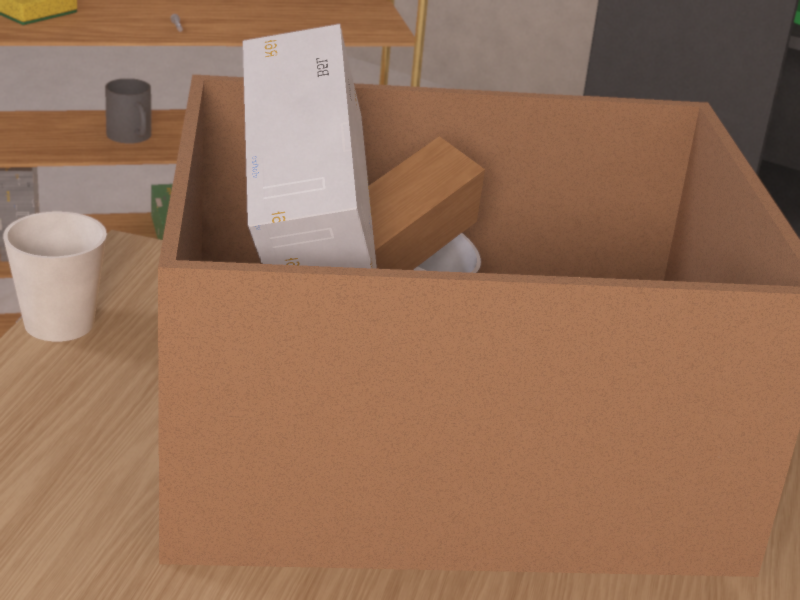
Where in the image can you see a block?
(423,204)

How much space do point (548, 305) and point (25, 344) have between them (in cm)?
48.4

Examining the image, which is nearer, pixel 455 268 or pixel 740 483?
pixel 740 483

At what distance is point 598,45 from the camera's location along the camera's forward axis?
2.012 m

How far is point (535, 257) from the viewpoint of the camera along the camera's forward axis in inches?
44.58

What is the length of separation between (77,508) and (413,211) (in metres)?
0.305

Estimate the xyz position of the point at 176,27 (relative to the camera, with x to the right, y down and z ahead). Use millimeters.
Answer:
(-379, -462, 2344)

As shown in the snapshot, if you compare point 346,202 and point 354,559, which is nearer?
point 346,202

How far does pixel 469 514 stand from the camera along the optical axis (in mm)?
891

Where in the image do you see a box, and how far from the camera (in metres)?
(305, 152), 0.866 metres

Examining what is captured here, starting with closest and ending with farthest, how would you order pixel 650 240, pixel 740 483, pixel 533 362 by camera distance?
pixel 533 362 < pixel 740 483 < pixel 650 240

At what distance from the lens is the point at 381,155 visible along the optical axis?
1077 millimetres

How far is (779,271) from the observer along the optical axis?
0.893 meters

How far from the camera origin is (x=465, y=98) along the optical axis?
105.8cm

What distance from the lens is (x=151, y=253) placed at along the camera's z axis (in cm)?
125.1

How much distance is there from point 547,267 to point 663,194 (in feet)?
0.363

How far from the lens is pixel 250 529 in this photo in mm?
886

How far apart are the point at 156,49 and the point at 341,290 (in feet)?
11.138

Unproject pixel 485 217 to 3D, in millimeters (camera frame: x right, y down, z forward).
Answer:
(69, -66, 1111)
